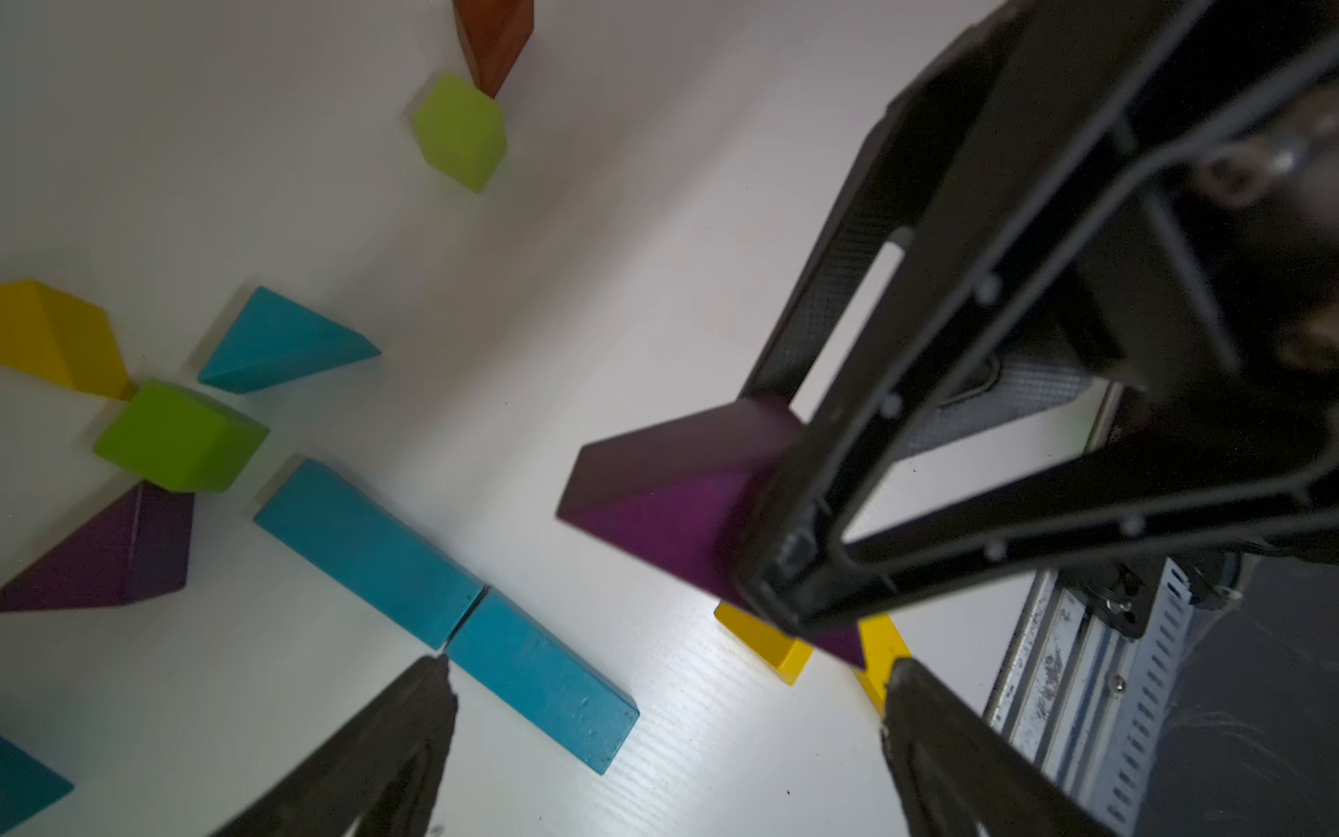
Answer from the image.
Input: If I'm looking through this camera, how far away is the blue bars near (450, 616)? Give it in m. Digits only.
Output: 0.203
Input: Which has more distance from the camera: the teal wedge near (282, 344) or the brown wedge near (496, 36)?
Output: brown wedge
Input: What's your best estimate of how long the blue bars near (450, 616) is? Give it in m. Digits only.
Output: 0.090
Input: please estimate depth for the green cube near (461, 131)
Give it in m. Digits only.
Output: 0.216
